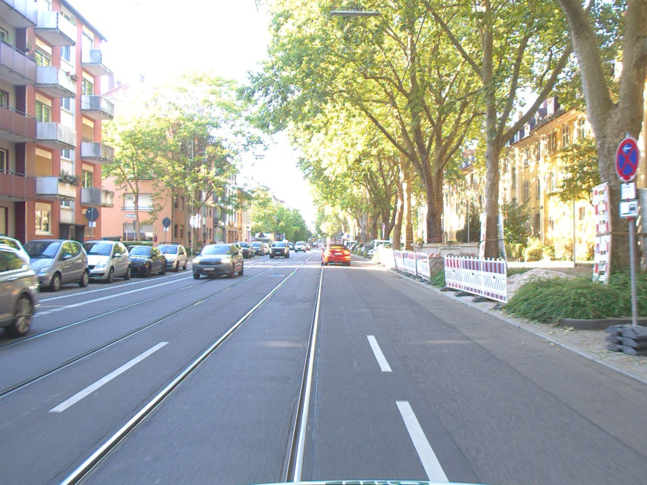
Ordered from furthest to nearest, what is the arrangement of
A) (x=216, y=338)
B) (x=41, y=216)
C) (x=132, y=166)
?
1. (x=132, y=166)
2. (x=41, y=216)
3. (x=216, y=338)

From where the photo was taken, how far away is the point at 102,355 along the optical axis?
892cm

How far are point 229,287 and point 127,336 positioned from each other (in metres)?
11.6

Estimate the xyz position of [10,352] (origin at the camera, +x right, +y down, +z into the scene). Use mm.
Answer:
(-4368, 1464, 9268)

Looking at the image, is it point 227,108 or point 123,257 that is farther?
point 227,108

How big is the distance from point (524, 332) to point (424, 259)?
14.7 m

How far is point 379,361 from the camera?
843cm

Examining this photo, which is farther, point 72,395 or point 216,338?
point 216,338

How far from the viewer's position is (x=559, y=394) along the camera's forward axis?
22.3 ft

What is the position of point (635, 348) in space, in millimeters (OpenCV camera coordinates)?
(4321, 1403, 8917)

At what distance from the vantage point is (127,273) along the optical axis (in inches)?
1110

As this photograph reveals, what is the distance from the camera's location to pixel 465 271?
1949 centimetres

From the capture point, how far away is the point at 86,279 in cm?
2340

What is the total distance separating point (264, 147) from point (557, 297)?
5587cm

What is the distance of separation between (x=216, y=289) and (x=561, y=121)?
3453cm

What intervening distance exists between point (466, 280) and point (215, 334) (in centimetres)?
1045

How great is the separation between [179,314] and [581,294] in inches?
324

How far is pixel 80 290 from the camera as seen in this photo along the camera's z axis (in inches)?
868

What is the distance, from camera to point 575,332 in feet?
37.1

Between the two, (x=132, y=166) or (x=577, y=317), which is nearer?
(x=577, y=317)

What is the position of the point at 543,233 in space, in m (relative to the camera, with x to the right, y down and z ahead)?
(17.65, -0.68, 51.94)

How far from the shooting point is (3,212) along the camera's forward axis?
1276 inches

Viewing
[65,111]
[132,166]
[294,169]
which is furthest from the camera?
[294,169]
